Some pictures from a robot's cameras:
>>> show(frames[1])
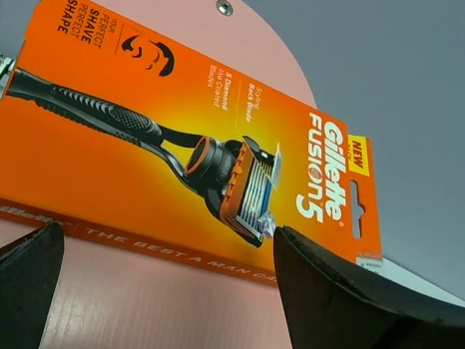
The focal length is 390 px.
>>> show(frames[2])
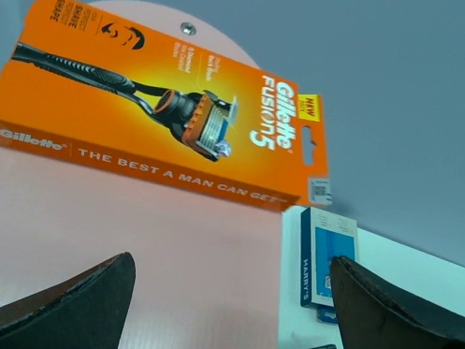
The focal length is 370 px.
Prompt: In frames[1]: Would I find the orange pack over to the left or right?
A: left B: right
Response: A

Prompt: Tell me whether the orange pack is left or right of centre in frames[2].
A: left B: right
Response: A

